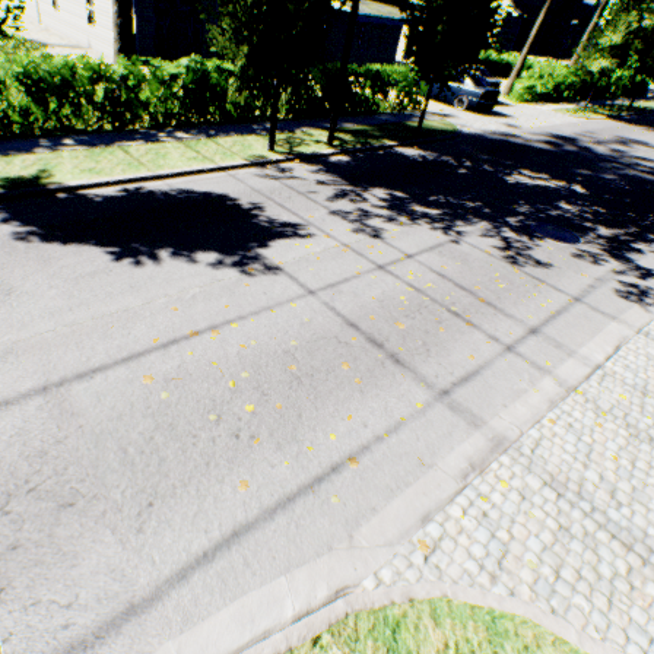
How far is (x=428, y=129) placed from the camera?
18543 mm

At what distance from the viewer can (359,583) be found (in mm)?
4265

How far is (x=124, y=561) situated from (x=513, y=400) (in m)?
5.04

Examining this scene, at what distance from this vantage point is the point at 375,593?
4149 mm

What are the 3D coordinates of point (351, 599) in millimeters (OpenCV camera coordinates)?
(180, 2253, 4067)

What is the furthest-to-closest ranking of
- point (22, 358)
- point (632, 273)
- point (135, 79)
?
point (135, 79) → point (632, 273) → point (22, 358)

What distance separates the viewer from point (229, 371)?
5.97 m

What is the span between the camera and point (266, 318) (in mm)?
6994

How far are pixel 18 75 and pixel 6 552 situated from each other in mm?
10851

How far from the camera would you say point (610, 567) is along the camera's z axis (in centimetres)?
488

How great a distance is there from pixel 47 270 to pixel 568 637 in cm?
772

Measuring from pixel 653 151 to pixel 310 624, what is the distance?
26.3 m

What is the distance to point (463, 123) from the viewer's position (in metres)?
20.8

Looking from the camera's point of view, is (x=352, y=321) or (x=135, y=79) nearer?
(x=352, y=321)

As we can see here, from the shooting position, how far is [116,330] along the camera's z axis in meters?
6.16

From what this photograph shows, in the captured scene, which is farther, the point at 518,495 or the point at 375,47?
the point at 375,47

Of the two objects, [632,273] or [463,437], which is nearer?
[463,437]

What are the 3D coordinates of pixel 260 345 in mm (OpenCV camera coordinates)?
(-949, 240, 6494)

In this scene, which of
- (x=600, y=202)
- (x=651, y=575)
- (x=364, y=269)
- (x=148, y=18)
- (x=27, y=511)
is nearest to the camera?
(x=27, y=511)

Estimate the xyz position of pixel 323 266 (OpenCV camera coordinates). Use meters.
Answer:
(-0.10, -1.13, 8.56)

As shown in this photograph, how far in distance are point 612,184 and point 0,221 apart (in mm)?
18055

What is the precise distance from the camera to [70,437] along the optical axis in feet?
15.7

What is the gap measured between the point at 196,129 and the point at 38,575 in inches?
507
